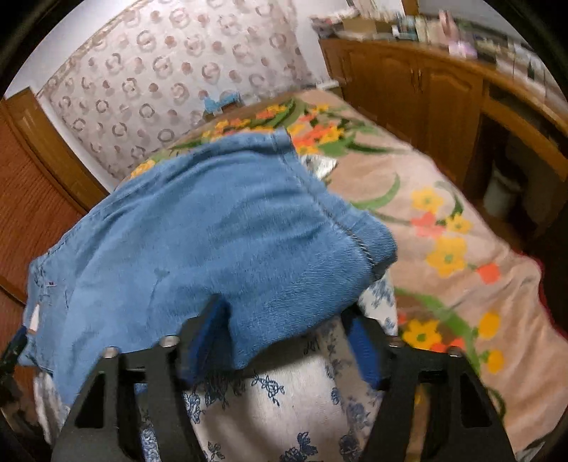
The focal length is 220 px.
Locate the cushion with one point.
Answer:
(284,408)

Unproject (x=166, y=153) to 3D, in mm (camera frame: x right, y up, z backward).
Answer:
(-691, 535, -1129)

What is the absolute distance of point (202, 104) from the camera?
1.506 meters

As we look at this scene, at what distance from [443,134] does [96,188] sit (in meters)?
2.642

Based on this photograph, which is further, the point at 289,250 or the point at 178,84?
the point at 178,84

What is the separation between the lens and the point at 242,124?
99.0 centimetres

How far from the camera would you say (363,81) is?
1.135m

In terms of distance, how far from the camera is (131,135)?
57.53 inches

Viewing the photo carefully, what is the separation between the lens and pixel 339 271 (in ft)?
0.310

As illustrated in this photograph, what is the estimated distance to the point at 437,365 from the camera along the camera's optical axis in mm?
54

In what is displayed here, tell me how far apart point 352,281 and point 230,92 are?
1922mm

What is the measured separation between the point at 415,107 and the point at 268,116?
76.8 cm

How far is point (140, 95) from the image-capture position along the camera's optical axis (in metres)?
1.232

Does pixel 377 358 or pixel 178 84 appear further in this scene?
pixel 178 84

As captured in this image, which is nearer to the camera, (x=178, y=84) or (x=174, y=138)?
(x=178, y=84)

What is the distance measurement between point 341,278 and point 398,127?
1406 mm

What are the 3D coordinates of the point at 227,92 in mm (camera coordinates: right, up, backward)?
(-438, 1232, -1475)

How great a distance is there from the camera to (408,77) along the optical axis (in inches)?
28.72

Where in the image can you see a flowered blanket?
[443,231]
